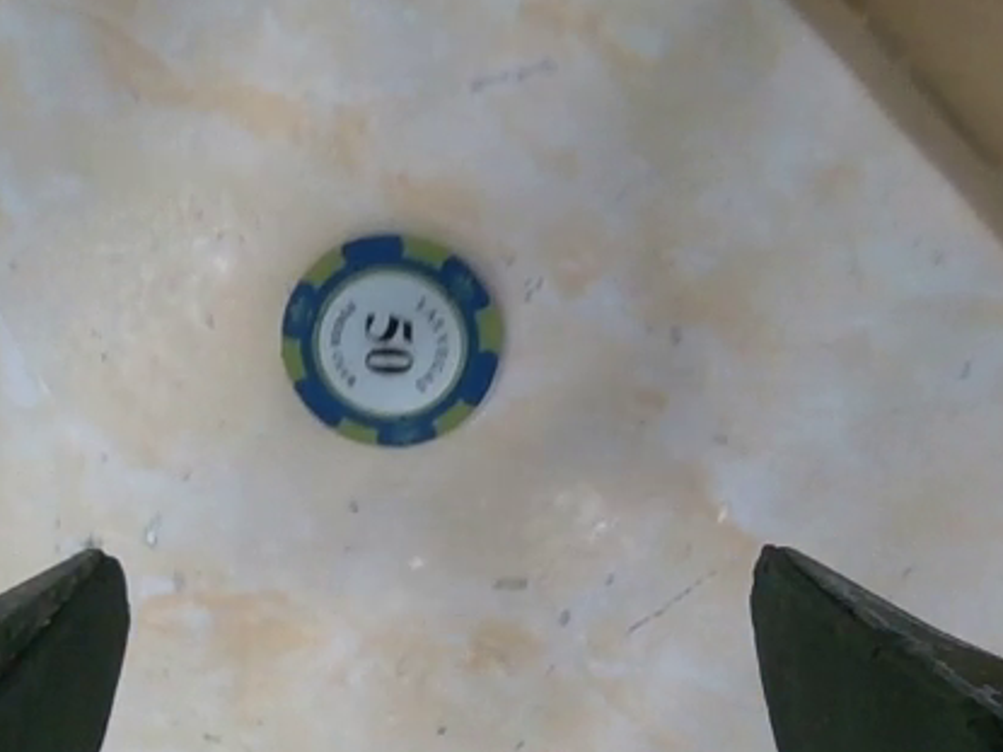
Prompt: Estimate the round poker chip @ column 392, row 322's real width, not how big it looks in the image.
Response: About 4.0 cm

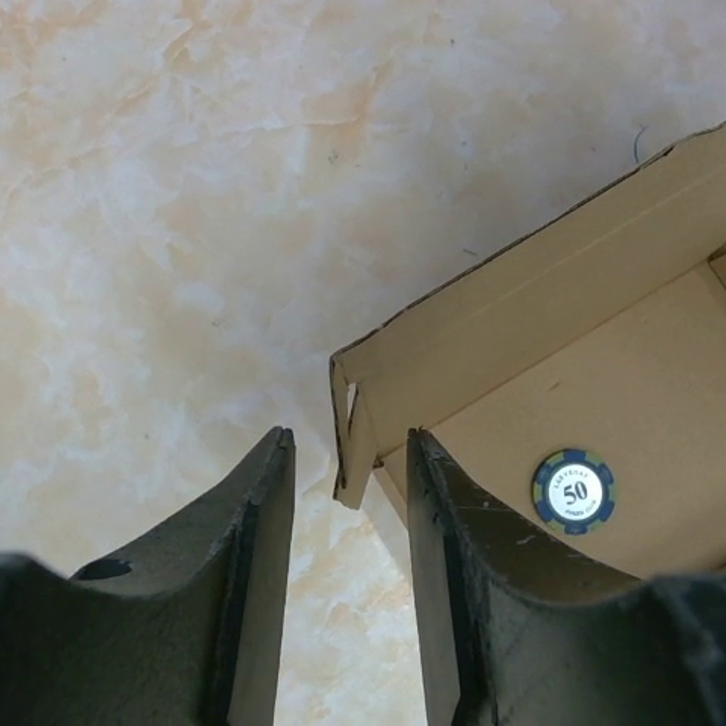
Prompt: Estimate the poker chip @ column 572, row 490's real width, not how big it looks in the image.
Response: About 3.9 cm

